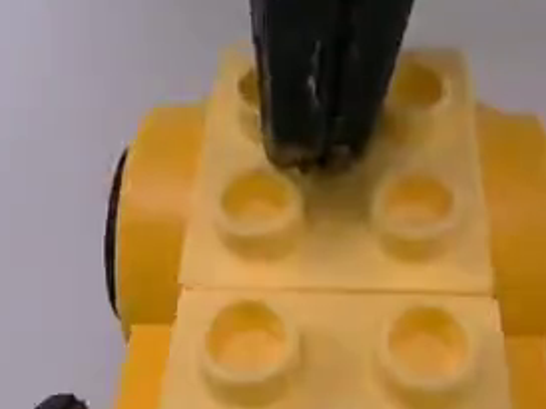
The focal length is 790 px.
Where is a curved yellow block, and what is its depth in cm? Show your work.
Pixel: (162, 158)
Opposite edges: (136, 323), (170, 106)
Size in the image = √((170 − 136)² + (323 − 106)²) = 220 px
True size ≈ 2.8 cm
Distance from the camera = focal length × true size ÷ size in the image = 790 × 2.8 ÷ 220 = 10.1 cm
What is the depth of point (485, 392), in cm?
7.1
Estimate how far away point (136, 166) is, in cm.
9.6
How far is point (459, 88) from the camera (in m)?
0.094
